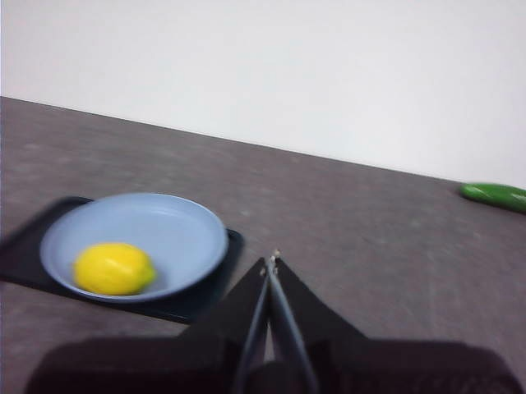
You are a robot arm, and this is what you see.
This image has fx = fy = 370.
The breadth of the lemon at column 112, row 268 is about 5.0cm.
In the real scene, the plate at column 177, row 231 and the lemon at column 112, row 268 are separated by 13.7cm, point to point.
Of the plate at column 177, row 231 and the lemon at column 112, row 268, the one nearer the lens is the lemon.
